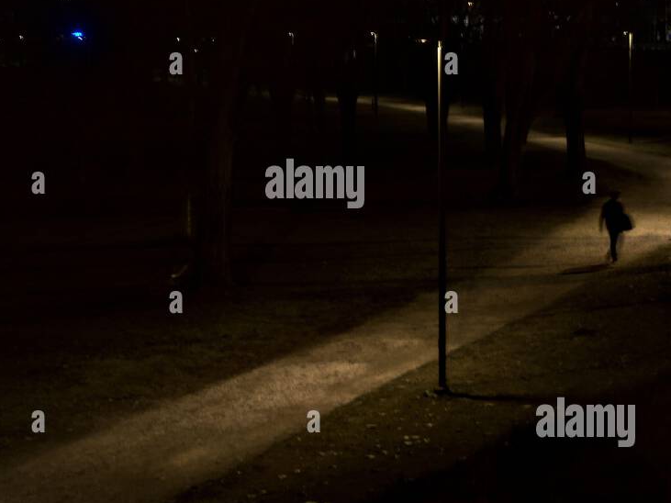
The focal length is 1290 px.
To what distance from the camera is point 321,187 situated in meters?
38.3

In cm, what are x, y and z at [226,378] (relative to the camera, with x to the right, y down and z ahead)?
(-126, 147, 1495)

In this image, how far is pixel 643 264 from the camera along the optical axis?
22440 millimetres

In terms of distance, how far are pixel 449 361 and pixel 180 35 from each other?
43.9ft

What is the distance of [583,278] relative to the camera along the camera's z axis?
2131 centimetres

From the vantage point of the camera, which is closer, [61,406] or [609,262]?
[61,406]

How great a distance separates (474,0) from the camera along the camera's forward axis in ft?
132

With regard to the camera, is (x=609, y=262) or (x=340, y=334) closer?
(x=340, y=334)

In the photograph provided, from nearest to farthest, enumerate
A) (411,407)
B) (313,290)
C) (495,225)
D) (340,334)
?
(411,407) → (340,334) → (313,290) → (495,225)

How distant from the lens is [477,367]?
50.1 ft

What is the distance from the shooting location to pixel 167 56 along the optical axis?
118 feet

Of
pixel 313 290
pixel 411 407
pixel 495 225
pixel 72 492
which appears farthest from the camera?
pixel 495 225

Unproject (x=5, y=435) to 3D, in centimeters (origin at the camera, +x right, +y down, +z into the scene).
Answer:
(-321, 179, 1260)

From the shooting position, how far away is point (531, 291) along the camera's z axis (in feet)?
66.5

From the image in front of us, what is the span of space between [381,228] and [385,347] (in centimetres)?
1266

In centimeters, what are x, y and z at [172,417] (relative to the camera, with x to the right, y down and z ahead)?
(-167, 170, 1328)

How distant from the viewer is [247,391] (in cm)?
1428

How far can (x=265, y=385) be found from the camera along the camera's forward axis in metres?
14.6

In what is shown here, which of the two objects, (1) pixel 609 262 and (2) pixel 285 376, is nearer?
(2) pixel 285 376

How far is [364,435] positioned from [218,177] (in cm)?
932

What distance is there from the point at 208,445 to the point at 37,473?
167 centimetres

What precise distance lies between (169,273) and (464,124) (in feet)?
148

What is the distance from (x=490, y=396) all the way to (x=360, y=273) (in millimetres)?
8604
